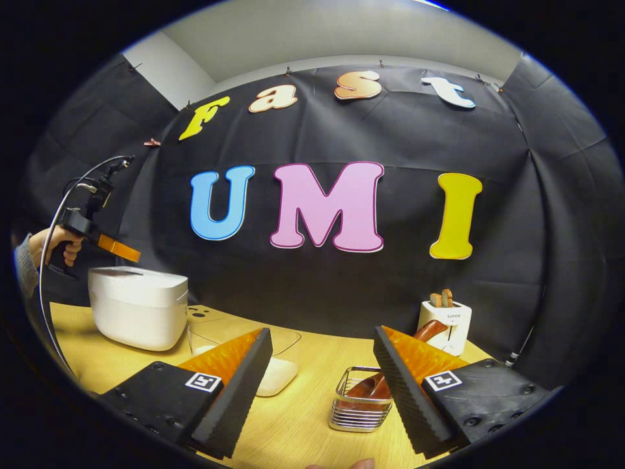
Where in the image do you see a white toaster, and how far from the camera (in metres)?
[458,324], 0.383 metres

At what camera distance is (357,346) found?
0.553 meters

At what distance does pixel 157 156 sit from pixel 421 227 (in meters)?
1.392

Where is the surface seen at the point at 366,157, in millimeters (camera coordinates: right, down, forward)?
(177, -290, 630)

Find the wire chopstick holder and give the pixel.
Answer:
[359, 407]

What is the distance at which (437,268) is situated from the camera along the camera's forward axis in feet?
1.812

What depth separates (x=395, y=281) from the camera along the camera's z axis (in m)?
0.590

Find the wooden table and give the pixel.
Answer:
(291, 430)

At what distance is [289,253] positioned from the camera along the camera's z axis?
0.679 metres

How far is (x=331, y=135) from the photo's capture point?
2.218 feet

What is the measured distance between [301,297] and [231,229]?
1.213 ft

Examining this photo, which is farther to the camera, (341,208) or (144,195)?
(144,195)

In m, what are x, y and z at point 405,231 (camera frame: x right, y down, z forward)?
(0.279, -0.011, 0.580)

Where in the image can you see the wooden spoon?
[420, 333]

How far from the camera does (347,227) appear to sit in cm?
62.1

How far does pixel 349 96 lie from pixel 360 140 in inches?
11.83

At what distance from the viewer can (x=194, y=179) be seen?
0.777 metres

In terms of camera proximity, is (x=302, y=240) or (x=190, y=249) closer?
(x=302, y=240)

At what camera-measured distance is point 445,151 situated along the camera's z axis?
55.4cm

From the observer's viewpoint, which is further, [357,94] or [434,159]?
[357,94]

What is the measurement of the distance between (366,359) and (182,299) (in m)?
0.520
